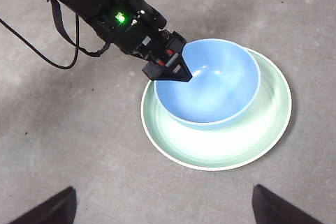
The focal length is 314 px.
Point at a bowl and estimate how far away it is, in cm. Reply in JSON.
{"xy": [211, 83], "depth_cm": 47.0}
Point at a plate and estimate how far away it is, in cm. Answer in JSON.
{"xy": [228, 146], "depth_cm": 41.6}
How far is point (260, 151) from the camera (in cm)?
38.5
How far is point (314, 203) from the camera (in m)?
0.365
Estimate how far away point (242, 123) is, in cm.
42.8
